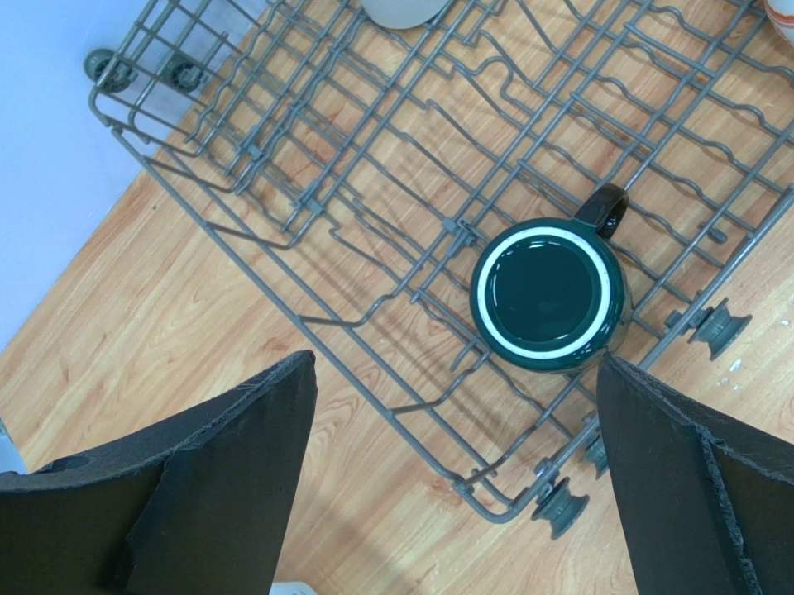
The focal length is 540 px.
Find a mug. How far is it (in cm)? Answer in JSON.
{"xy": [547, 290], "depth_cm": 28.1}
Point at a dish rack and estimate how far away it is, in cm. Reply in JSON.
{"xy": [353, 143], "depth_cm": 43.7}
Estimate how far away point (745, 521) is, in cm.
7.2
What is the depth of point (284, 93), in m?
0.463
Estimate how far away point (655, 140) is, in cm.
36.1
